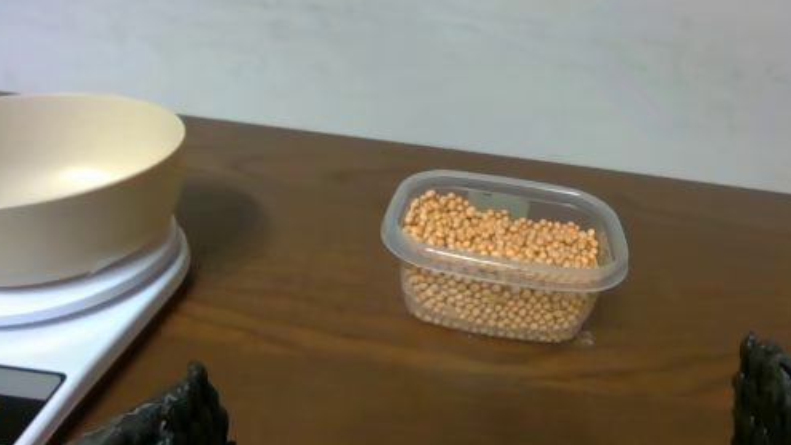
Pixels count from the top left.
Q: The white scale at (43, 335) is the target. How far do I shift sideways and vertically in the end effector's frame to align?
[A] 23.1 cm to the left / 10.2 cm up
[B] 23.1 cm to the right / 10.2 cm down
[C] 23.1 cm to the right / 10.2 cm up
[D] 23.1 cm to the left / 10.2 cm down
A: [D] 23.1 cm to the left / 10.2 cm down
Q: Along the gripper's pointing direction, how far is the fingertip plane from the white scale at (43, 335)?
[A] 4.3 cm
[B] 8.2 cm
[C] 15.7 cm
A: [C] 15.7 cm
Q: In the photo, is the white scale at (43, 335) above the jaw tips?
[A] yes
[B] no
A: [A] yes
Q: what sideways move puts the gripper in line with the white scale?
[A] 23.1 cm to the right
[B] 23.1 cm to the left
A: [B] 23.1 cm to the left
